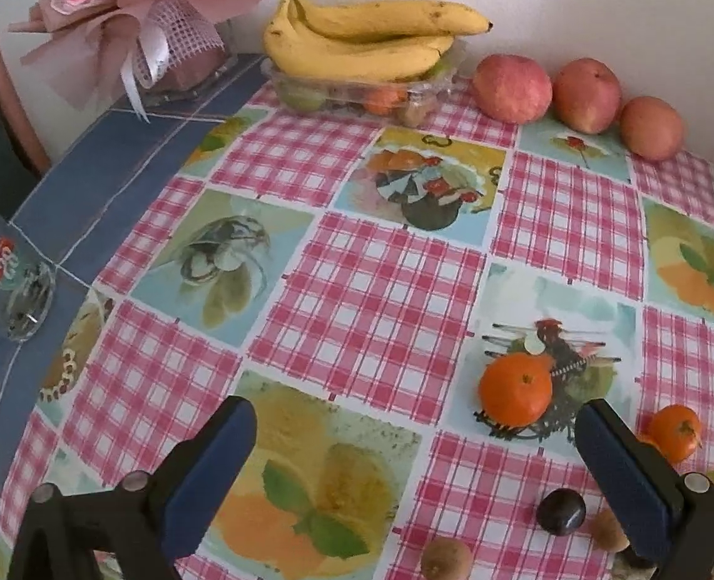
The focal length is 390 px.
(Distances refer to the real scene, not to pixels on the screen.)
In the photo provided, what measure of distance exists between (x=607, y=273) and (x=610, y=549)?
7.53 inches

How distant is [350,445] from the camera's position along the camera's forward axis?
0.660ft

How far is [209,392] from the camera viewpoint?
22.4cm

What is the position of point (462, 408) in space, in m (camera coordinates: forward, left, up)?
(0.206, -0.058, -0.068)

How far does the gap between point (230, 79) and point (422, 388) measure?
1.472 ft

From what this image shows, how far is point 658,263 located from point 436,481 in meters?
0.236

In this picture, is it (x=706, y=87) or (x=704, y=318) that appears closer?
(x=704, y=318)

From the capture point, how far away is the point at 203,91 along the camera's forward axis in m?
0.421

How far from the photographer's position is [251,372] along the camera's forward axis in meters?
0.229

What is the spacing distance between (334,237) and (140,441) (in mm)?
197

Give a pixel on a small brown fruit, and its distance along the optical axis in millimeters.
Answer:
(447, 561), 145 millimeters

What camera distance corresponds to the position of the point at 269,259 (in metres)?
0.271

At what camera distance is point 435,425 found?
20.2 cm

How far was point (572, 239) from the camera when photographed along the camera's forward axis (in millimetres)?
253

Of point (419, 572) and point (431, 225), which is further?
point (431, 225)

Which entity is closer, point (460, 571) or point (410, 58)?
point (460, 571)

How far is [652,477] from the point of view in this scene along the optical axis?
59 mm

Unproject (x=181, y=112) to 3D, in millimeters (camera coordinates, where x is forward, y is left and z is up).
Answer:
(402, 223, 214)
